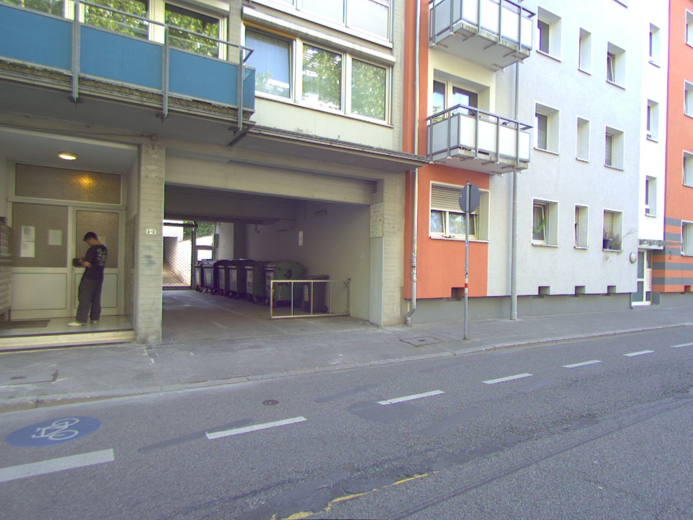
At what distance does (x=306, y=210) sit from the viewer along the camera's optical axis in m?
13.8

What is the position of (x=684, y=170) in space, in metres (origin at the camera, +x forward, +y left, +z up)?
(18.61, -14.41, 3.69)

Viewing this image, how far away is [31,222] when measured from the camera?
27.9 feet

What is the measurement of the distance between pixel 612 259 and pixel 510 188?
234 inches

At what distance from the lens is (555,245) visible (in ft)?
44.2

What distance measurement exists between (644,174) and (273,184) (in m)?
15.3

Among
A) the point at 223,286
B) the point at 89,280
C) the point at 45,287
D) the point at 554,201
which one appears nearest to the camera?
the point at 89,280

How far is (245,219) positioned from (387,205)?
310 inches

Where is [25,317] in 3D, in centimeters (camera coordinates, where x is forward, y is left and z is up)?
(816, 627, -108)

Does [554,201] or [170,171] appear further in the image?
[554,201]

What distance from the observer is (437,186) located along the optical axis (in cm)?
1119

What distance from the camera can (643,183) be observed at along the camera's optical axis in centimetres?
1697

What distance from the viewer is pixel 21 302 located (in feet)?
27.6

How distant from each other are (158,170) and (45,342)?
129 inches

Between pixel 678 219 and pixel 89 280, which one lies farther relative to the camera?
pixel 678 219

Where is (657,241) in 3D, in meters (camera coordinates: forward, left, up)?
(16.88, -12.07, 0.69)

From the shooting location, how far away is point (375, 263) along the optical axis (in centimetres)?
1028

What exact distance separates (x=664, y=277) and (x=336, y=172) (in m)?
15.1

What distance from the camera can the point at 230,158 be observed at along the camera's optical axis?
28.7ft

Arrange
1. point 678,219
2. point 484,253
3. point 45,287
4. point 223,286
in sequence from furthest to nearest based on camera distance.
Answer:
point 678,219 → point 223,286 → point 484,253 → point 45,287

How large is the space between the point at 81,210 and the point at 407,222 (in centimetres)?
727

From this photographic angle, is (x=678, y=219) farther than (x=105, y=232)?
Yes

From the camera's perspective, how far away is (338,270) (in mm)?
12057
